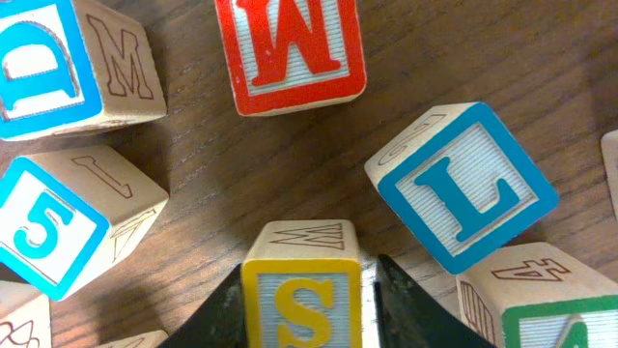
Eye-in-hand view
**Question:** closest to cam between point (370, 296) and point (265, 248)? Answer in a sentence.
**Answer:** Of point (370, 296) and point (265, 248), the lower depth value goes to point (265, 248).

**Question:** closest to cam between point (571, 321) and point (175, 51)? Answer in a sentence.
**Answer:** Of point (571, 321) and point (175, 51), the lower depth value goes to point (571, 321).

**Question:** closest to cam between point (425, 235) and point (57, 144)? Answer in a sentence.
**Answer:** Of point (425, 235) and point (57, 144), the lower depth value goes to point (425, 235).

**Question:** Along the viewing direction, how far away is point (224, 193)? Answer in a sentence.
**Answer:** From the viewpoint of this photo, point (224, 193) is 10.8 cm away.

